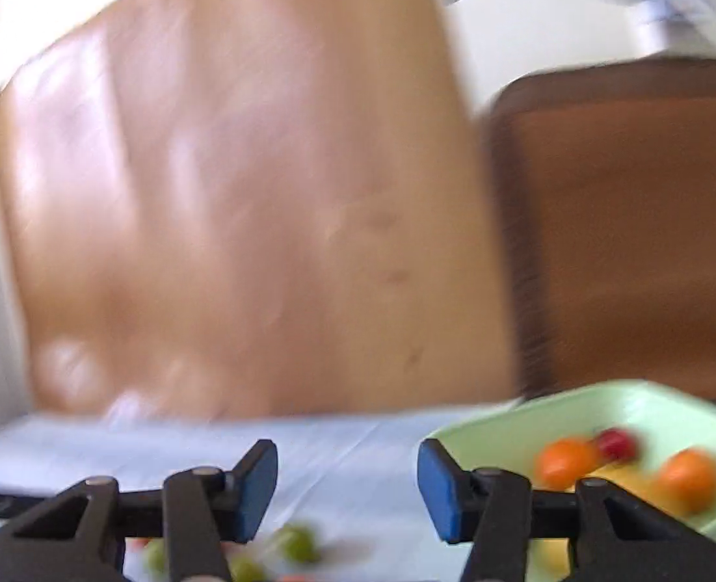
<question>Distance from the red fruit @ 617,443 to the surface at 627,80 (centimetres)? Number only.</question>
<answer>28.9</answer>
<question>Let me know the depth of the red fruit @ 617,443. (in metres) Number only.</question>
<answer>0.277</answer>
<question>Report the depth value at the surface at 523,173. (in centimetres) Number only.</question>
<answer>38.5</answer>
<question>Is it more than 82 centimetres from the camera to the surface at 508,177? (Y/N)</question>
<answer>N</answer>
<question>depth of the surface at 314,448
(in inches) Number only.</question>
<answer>17.3</answer>
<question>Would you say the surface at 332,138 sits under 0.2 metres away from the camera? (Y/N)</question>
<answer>N</answer>
